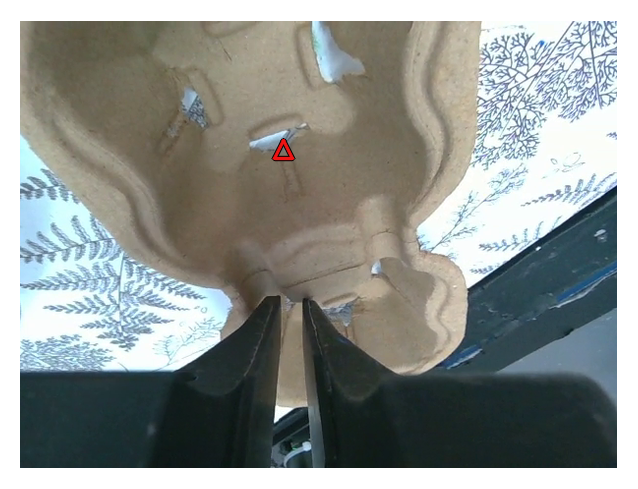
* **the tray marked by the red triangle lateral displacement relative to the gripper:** Left 3 mm
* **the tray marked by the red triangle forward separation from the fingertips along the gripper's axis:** 40 mm
